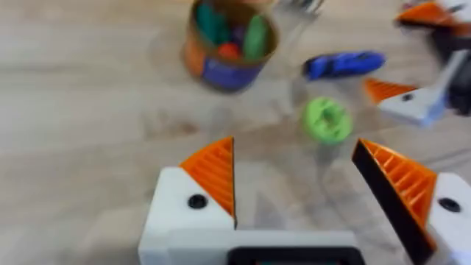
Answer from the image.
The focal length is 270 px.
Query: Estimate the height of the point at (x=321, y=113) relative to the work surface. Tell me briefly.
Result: Its height is 21 millimeters.
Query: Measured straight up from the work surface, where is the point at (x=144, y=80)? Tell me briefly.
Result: Its height is 0 millimeters.
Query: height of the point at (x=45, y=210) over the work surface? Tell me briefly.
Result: Its height is 0 millimeters.
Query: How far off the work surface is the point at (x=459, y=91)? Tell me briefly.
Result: Its height is 202 millimeters.
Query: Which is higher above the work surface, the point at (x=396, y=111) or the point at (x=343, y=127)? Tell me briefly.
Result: The point at (x=396, y=111) is higher.
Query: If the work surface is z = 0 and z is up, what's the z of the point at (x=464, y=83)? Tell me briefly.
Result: Its height is 211 millimeters.
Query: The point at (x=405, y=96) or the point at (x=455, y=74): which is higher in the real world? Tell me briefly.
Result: The point at (x=455, y=74) is higher.
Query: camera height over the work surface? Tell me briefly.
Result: It's 353 millimeters up.
